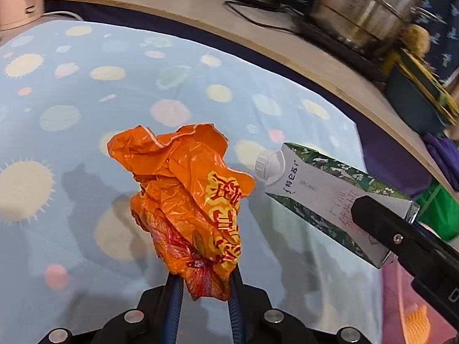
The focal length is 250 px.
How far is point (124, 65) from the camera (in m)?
0.312
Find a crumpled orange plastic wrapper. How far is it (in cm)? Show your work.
Position in the image: (191, 198)
Edges: (148, 232), (240, 171)
Size in pixels = sqrt((240 - 148)^2 + (232 - 171)^2) = 110 px
Real size ≈ 5.0 cm
Distance = focal length * real size / size in pixels = 250 * 5.0 / 110 = 11.4 cm
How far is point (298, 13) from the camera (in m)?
0.718
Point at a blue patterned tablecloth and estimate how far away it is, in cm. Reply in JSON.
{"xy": [17, 182], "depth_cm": 18.9}
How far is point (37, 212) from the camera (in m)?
0.182
